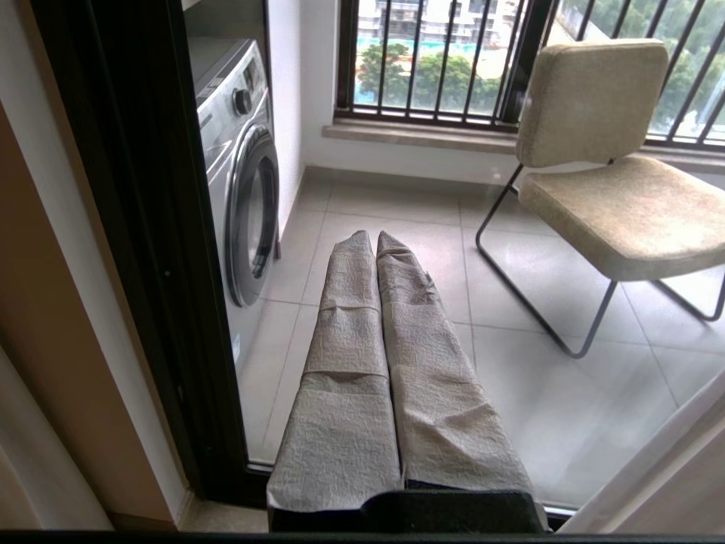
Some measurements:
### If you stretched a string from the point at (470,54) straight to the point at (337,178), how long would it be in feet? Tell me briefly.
2.3 feet or so.

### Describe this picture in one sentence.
A gripper with two wrapped, tapering fingers points through a doorway toward a tiled balcony area with a front-loading washing machine, a beige chair and barred windows.

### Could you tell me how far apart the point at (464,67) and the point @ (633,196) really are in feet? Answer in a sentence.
The distance is about 2.6 feet.

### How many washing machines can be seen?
Just one

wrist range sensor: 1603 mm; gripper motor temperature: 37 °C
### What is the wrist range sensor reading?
The wrist range sensor reads 1603 mm.

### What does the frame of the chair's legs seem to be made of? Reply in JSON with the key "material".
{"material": "metal"}

